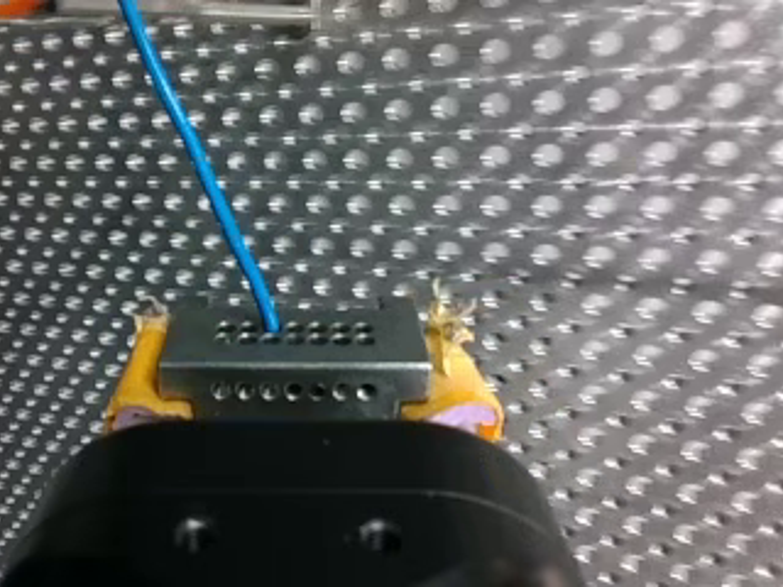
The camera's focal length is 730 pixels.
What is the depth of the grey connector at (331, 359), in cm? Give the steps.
Real size ≈ 4.2 cm
Opposite edges: (162, 359), (426, 359)
Apparent size = 426 - 162 = 264 px
Distance = focal length * real size / apparent size = 730 * 4.2 / 264 = 11.6 cm
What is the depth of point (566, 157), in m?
0.29
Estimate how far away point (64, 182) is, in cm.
40.3
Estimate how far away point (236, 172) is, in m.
0.35
